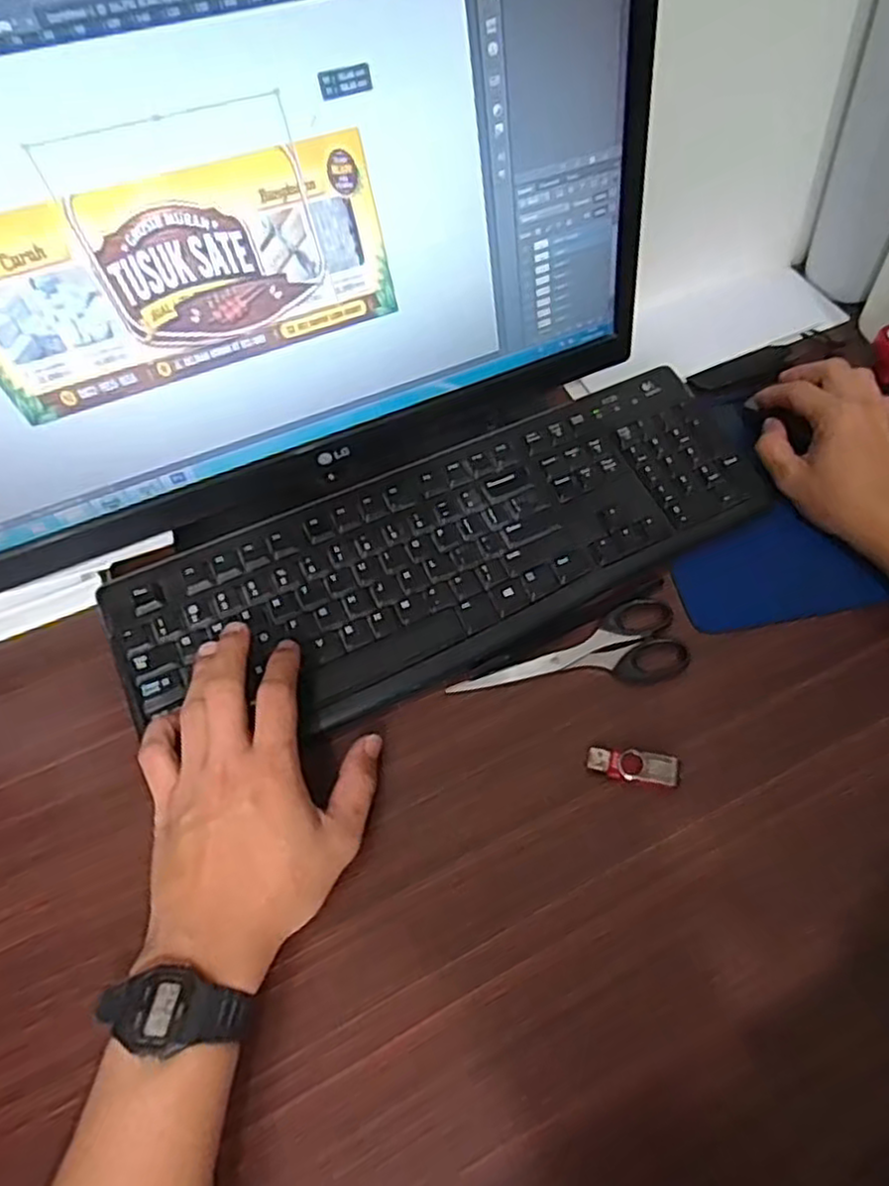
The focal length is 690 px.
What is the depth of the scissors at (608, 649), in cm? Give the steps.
Edge pixels: (449, 694), (670, 607)
Actual size across the view: about 15.2 cm
Size in the image = sqrt((670 - 449)^2 + (694 - 607)^2) = 238 px
Depth = focal length * actual size / size in the image = 690 * 15.2 / 238 = 44.1 cm
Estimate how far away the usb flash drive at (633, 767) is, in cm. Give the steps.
Edge pixels: (586, 760), (680, 773)
Actual size across the view: about 5.6 cm
Size in the image = sqrt((680 - 586)^2 + (773 - 760)^2) = 95 px
Depth = focal length * actual size / size in the image = 690 * 5.6 / 95 = 40.7 cm
